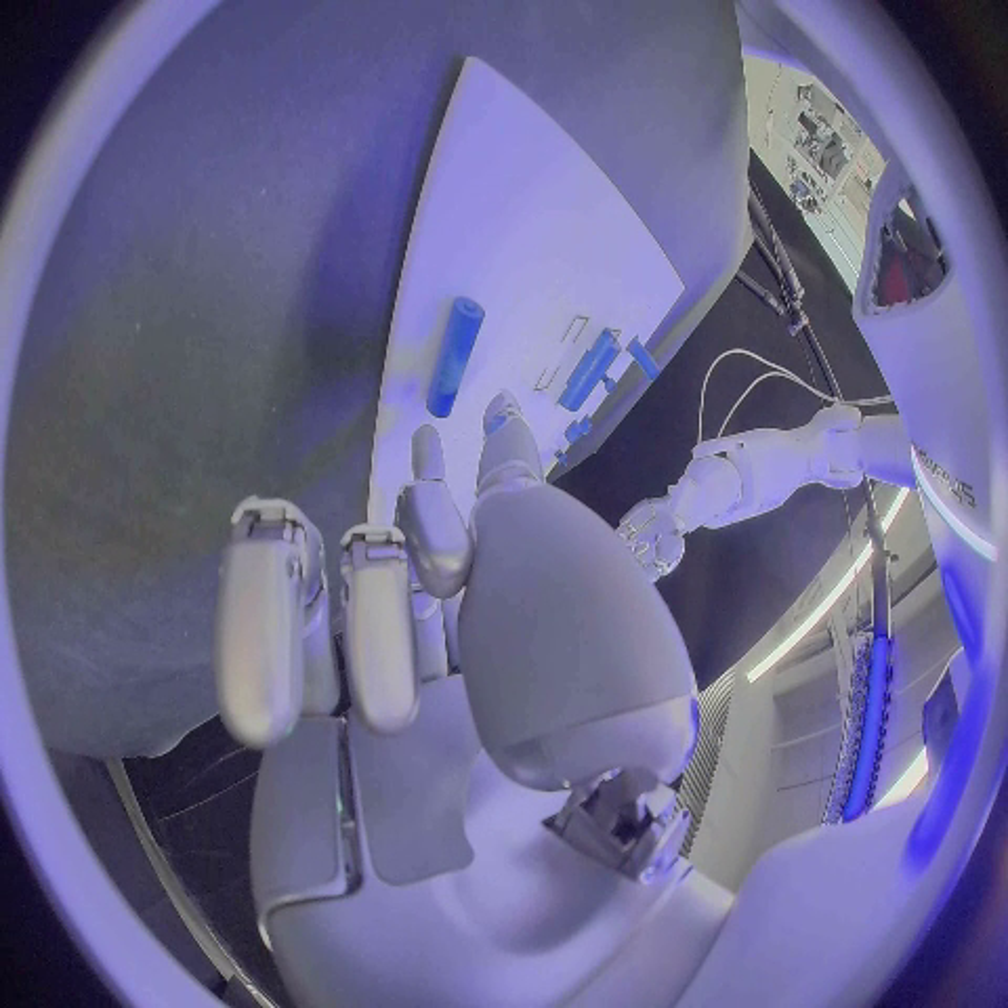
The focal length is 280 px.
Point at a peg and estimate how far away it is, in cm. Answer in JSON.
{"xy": [452, 351], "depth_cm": 11.4}
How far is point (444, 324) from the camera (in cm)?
11.5
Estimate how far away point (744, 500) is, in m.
0.331
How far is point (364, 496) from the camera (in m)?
0.175
